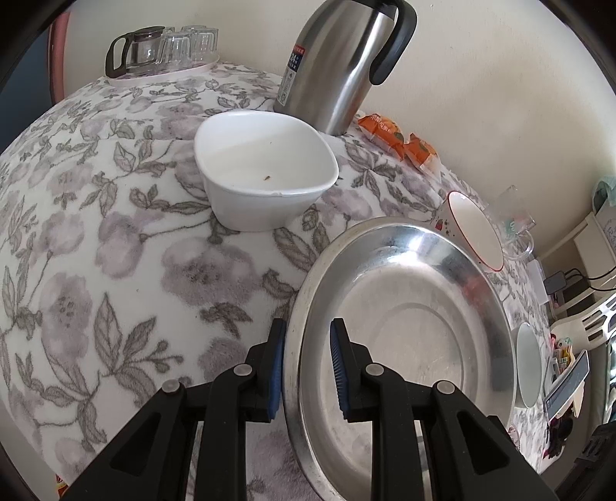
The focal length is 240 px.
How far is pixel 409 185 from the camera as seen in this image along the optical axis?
0.311m

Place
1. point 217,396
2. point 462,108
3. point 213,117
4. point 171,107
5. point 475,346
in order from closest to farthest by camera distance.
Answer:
point 217,396 → point 213,117 → point 475,346 → point 171,107 → point 462,108

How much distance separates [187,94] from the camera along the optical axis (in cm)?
27.1

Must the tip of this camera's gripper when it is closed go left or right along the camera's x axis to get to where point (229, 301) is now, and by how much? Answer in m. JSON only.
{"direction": "left", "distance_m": 0.055}

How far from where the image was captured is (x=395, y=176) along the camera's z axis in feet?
1.009

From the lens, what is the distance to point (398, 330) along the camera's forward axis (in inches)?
6.54

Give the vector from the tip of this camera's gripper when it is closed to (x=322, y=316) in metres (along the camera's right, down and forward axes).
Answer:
(0.010, -0.002, 0.015)

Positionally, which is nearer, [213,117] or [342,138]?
[213,117]

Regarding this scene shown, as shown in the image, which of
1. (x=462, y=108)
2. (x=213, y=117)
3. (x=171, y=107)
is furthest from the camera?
(x=462, y=108)

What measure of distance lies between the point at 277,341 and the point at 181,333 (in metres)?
0.084

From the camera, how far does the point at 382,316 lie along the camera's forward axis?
167 millimetres

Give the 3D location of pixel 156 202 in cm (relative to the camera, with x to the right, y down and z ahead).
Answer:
(-13.4, -5.6, 17.4)

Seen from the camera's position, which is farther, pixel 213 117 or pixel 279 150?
pixel 279 150

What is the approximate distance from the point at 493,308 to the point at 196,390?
24.9cm

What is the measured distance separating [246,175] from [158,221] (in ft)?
0.321

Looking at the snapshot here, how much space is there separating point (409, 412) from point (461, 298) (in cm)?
18.5

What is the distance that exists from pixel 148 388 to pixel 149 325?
0.143ft

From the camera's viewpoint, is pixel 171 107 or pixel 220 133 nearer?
pixel 220 133

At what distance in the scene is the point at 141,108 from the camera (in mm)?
228

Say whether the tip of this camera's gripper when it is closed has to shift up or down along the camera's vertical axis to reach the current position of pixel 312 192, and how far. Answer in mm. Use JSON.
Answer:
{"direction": "up", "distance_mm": 82}

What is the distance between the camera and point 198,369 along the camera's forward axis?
131 mm

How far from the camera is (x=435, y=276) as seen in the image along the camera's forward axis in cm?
19.6

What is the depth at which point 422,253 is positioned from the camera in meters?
0.190

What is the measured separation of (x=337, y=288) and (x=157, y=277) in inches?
5.13

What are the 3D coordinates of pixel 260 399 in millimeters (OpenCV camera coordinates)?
(-15, 44, 67)

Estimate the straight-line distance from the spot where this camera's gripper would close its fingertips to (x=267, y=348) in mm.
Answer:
43

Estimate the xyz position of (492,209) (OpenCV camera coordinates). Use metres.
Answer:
(0.311, -0.092, 0.297)
